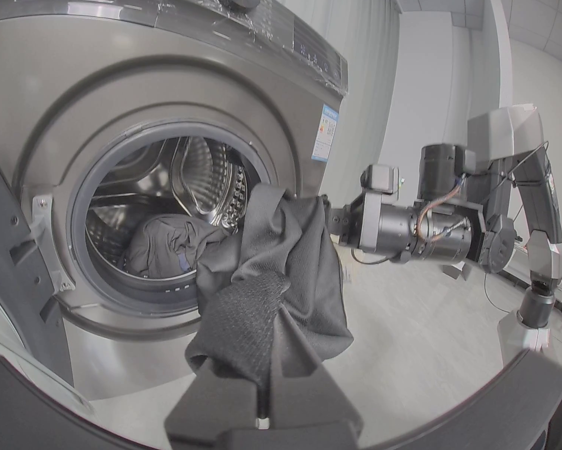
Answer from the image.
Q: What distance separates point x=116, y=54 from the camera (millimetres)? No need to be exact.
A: Estimated at 97 mm.
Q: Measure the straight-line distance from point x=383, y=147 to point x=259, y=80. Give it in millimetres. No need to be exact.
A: Around 2473 mm, point to point.
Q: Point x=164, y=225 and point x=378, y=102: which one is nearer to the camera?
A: Point x=164, y=225, it seems.
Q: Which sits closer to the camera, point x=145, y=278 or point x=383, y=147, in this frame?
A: It looks like point x=145, y=278 is nearer.
